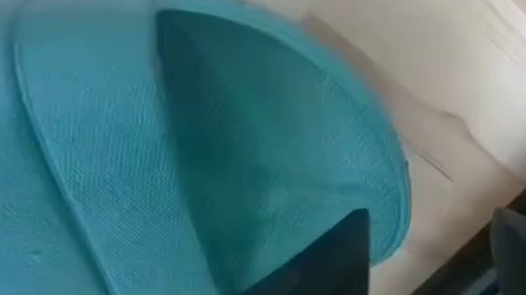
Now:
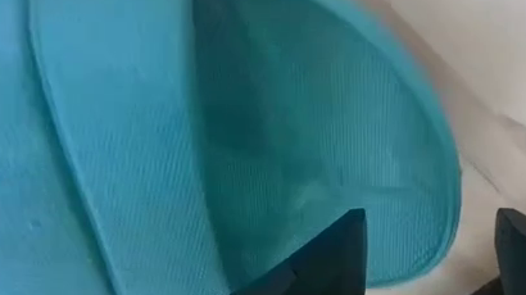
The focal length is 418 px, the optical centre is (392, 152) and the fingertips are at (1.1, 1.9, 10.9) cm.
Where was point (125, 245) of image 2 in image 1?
[122, 264]
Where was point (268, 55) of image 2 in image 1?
[228, 85]
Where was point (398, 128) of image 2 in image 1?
[348, 132]
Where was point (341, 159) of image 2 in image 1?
[302, 165]
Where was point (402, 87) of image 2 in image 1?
[347, 99]
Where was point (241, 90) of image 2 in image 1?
[206, 115]
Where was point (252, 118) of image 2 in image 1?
[218, 138]
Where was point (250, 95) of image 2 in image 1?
[215, 118]
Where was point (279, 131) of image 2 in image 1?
[244, 146]
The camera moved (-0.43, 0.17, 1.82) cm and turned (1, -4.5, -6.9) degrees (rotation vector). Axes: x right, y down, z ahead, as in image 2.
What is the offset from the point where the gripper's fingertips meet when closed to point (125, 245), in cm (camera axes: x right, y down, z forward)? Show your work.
In image 1: (122, 264)
Lens distortion: small
With the camera's turn undone = (122, 264) rotated by (-1, 4.5, 6.9) degrees = (154, 236)
Shift in x = 154 - 125 = 29 px
Pixels from centre = 154 - 392 = -238 px
Depth = (focal length * move right - pixels from centre * move ahead) / shift = (418 * (-0.43) - (-238) * 1.82) / 29 = (-179.74 - (-433.16)) / 29 = 253.42 / 29 = 8.7 cm
Right of the camera = (x - centre x) * depth / focal length = (125 - 392) * 8.7 / 418 = -5.6 cm
Down from the camera = (y - centre y) * depth / focal length = (245 - 152) * 8.7 / 418 = 1.9 cm
From the fingertips = (right, down, depth) - fingertips = (-5.6, 1.9, 8.7) - (1.1, 1.9, 10.9) = (-6.7, 0.0, -2.2) cm
Between the fingers? no
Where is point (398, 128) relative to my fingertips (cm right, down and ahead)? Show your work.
In image 1: (348, 132)
Lens distortion: small
With the camera's turn undone = (348, 132) rotated by (-1, 4.5, 6.9) degrees = (383, 136)
Shift in x = 383 - 398 = -15 px
Pixels from centre = 383 - 392 = -9 px
Depth = (focal length * move right - pixels from centre * move ahead) / shift = (418 * (-0.43) - (-9) * 1.82) / (-15) = (-179.74 - (-16.38)) / (-15) = -163.36 / (-15) = 10.9 cm
Right of the camera = (x - centre x) * depth / focal length = (398 - 392) * 10.9 / 418 = 0.2 cm
Down from the camera = (y - centre y) * depth / focal length = (128 - 152) * 10.9 / 418 = -0.6 cm
From the fingertips = (right, down, depth) - fingertips = (0.2, -0.6, 10.9) - (1.1, 1.9, 10.9) = (-0.9, -2.5, 0.0) cm
Between the fingers? no
